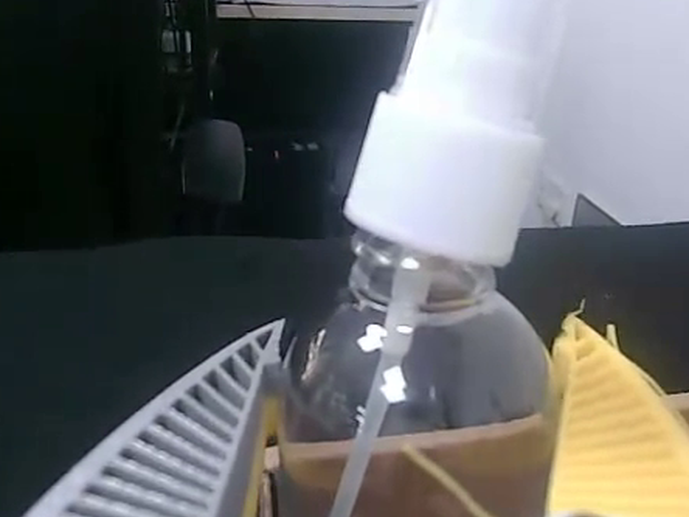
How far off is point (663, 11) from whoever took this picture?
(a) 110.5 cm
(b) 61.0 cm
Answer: (a) 110.5 cm
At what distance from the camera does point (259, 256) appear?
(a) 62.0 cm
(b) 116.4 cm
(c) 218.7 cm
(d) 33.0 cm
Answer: (d) 33.0 cm
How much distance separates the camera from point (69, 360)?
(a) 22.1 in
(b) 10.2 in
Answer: (b) 10.2 in
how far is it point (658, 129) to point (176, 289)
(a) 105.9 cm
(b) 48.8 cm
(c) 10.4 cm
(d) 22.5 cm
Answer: (a) 105.9 cm
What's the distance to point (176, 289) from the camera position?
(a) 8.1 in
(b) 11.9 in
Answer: (b) 11.9 in
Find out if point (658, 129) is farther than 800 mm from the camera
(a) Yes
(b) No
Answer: (a) Yes
